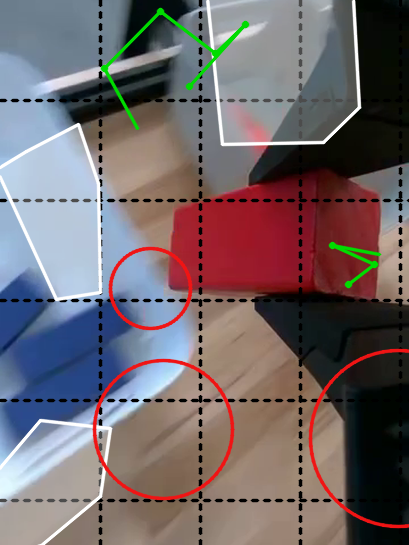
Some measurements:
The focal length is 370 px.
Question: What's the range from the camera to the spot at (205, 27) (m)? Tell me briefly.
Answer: Looks like 0.273 meters.

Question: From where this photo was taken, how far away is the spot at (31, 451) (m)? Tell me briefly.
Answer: About 0.211 meters.

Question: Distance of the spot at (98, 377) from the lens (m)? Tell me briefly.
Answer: 0.225 meters, roughly.

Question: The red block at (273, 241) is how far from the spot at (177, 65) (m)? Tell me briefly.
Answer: The distance is about 0.241 meters.

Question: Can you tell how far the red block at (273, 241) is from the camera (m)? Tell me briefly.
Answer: Maybe 0.089 meters.

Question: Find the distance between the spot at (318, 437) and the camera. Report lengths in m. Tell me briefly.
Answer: Approximately 0.278 meters.

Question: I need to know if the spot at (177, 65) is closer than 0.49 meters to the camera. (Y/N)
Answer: Y

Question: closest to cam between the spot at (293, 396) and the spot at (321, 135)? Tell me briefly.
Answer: It looks like the spot at (321, 135) is nearer.

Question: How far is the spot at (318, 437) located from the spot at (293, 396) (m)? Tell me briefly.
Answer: I'd say 0.036 meters.

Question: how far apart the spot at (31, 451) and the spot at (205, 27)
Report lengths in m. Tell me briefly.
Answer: 0.310 meters

